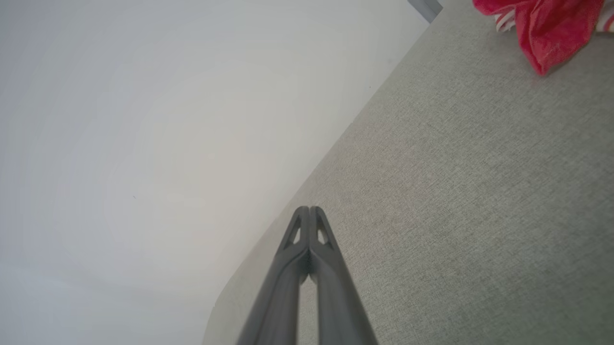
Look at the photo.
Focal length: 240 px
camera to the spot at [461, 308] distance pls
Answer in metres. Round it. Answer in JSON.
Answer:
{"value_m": 0.14}
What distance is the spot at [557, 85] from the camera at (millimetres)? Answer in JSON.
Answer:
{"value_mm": 144}
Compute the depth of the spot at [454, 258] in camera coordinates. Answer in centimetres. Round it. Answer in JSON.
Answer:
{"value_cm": 16}
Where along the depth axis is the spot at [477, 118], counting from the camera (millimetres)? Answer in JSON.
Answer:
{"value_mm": 186}
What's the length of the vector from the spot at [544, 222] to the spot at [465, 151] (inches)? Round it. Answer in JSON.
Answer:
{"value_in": 3}
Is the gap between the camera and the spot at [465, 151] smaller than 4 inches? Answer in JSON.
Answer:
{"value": false}
